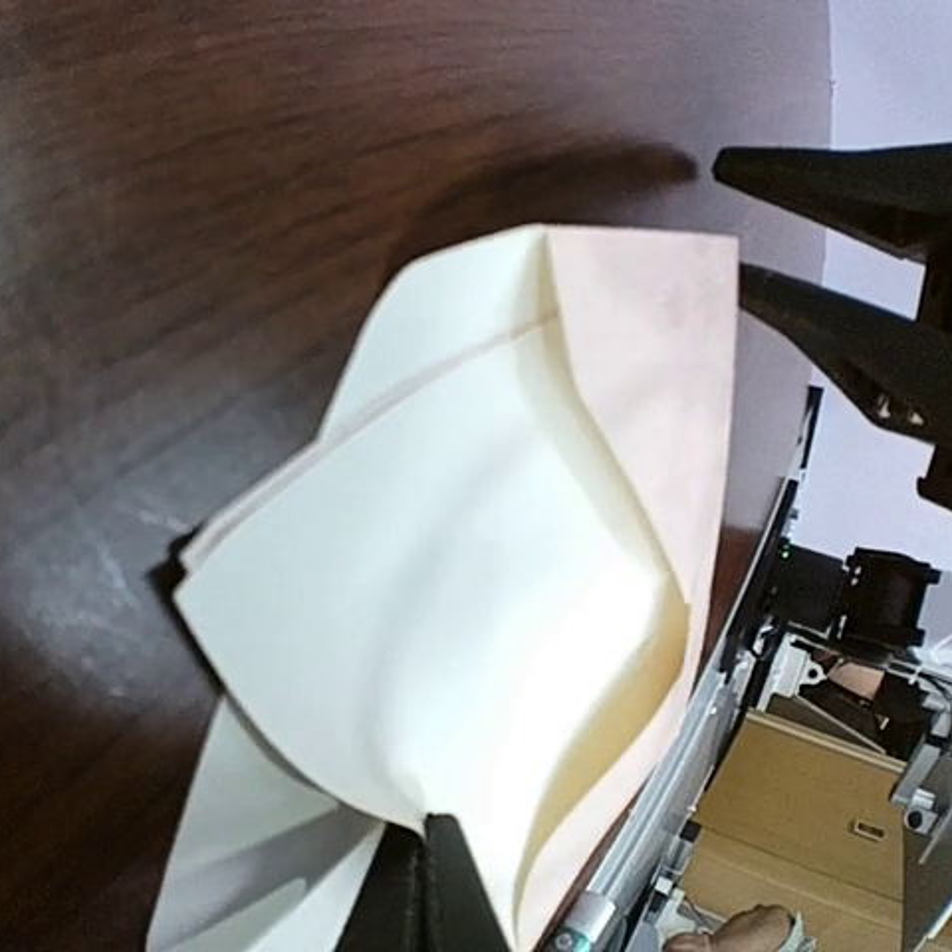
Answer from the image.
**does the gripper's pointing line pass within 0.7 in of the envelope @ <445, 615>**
No.

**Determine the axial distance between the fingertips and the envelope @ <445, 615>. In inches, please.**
0.5 in.

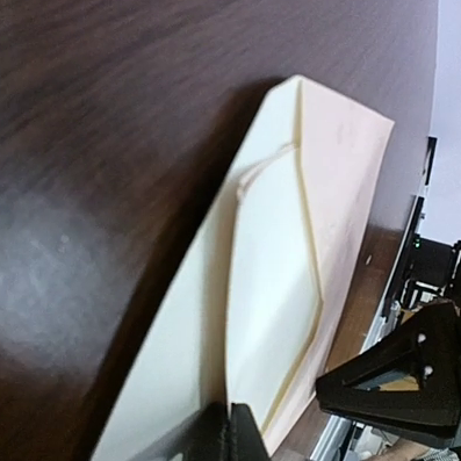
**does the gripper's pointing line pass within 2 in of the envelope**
Yes.

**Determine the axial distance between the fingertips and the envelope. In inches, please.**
0.5 in.

